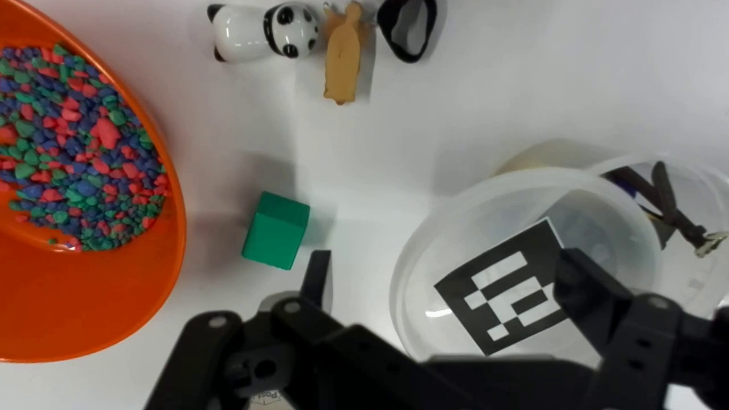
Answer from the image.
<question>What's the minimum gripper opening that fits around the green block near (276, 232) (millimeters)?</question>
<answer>About 28 mm across.</answer>
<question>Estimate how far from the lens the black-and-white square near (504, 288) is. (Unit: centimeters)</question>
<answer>Maybe 19.7 cm.</answer>
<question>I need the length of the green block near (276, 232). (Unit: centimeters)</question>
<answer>Approximately 4.0 cm.</answer>
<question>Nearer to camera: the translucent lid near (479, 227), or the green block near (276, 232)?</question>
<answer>It's the translucent lid.</answer>
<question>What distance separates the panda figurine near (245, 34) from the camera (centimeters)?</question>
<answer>19.9 cm, roughly.</answer>
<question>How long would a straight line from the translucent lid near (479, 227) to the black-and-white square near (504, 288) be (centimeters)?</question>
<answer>Roughly 3.5 cm.</answer>
